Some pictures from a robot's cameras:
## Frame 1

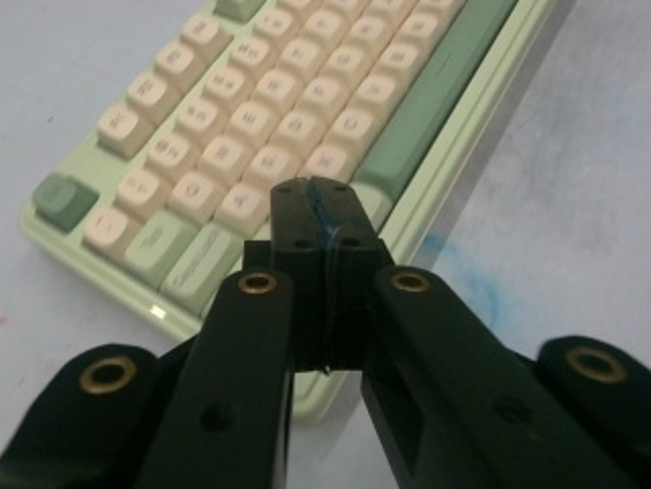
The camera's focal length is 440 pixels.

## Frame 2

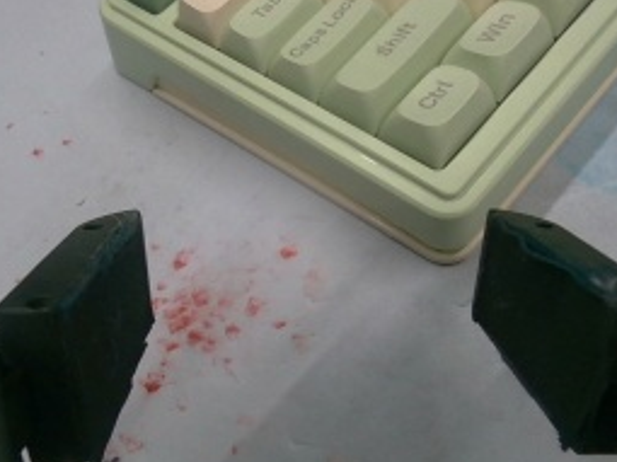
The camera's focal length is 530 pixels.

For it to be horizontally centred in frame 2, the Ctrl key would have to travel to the left.
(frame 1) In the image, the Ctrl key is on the left.
